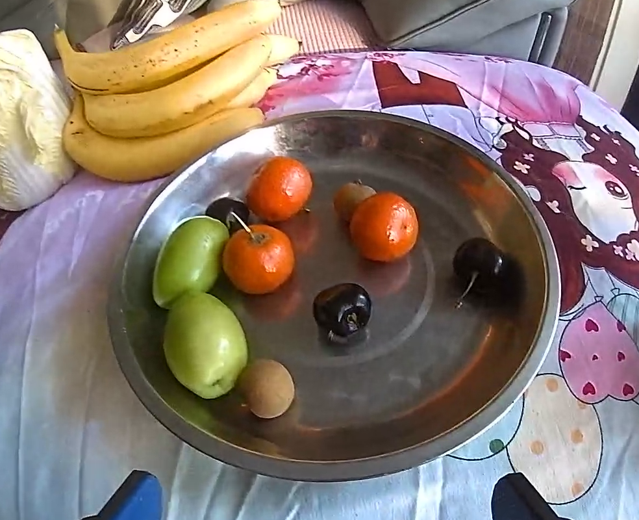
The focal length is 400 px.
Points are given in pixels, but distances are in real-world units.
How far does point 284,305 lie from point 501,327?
0.366ft

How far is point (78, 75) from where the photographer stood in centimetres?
24.6

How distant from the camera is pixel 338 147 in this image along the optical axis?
269mm

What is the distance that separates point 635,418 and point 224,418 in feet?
0.680

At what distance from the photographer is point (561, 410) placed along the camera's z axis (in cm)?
15.5

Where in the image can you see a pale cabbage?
(5, 120)

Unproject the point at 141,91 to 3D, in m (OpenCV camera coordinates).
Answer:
(-0.137, -0.141, 0.277)

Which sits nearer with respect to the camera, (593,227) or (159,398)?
(159,398)

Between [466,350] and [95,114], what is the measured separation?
30.3 cm

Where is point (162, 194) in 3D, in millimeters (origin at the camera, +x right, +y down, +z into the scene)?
(-94, -44, 229)

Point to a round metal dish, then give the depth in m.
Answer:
(414, 367), 0.178 m

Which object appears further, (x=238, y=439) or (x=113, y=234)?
(x=113, y=234)

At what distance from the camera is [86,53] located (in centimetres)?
24.5

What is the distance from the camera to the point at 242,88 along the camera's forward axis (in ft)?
0.959

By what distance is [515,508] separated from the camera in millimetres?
77

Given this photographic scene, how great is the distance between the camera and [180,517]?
0.136 meters

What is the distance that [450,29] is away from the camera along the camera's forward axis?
41.6 centimetres

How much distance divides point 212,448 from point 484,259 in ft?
0.502

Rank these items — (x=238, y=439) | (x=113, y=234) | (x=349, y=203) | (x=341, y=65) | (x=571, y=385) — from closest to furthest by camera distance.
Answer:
(x=238, y=439)
(x=571, y=385)
(x=349, y=203)
(x=113, y=234)
(x=341, y=65)
